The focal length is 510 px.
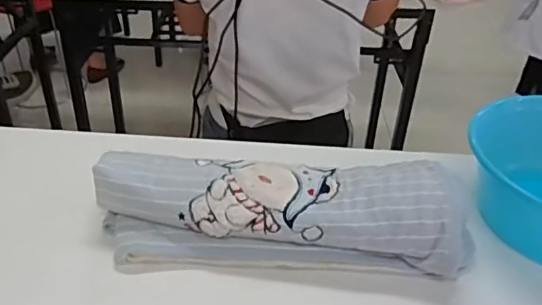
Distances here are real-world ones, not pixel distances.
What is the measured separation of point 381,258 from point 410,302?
6.4 centimetres

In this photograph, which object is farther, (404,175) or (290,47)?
(290,47)

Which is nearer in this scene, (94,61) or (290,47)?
(290,47)

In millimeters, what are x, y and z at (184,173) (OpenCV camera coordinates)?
(-94, 22, 552)

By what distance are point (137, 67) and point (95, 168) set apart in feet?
7.086

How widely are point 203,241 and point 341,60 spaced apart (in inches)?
20.14

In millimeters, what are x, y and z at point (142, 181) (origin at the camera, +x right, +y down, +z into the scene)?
(-138, 32, 543)

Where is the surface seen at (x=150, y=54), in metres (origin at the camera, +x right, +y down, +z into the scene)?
(-0.612, -0.493, 2.579)

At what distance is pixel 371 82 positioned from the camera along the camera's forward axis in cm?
185.6

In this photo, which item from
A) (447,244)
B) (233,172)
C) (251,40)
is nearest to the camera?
(447,244)

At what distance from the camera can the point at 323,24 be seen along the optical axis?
2.848 feet

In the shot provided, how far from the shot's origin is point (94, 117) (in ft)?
7.719

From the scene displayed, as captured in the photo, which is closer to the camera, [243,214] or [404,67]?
[243,214]

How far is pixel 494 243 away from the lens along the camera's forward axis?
582mm

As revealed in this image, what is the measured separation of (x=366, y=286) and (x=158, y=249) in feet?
0.740

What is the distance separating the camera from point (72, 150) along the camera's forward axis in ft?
2.267

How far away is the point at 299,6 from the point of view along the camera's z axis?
84.6 cm

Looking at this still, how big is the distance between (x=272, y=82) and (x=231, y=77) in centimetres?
7.7

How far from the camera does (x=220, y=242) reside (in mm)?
540

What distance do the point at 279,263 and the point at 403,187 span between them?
0.495ft

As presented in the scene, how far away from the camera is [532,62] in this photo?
2.385 meters

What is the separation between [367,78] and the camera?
6.038 feet

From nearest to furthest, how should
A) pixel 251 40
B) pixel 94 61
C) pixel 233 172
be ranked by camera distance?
1. pixel 233 172
2. pixel 251 40
3. pixel 94 61
